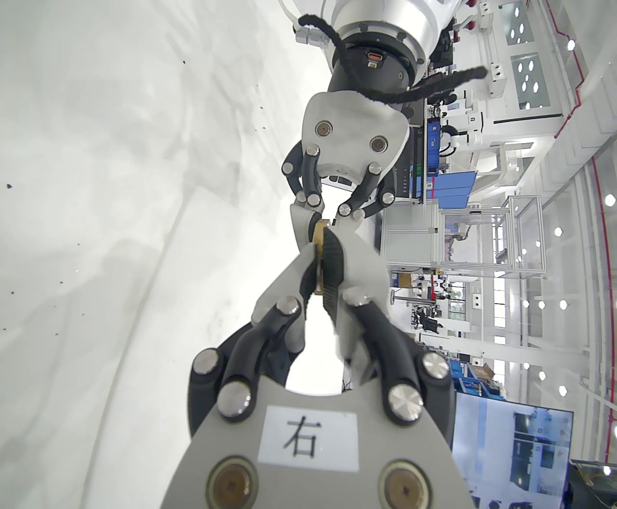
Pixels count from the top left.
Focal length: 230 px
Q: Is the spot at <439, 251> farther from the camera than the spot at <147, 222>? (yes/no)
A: yes
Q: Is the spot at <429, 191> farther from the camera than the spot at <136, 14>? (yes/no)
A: yes
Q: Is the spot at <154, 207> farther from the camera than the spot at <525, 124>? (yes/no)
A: no
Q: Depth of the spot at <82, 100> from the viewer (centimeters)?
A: ~13.3 cm
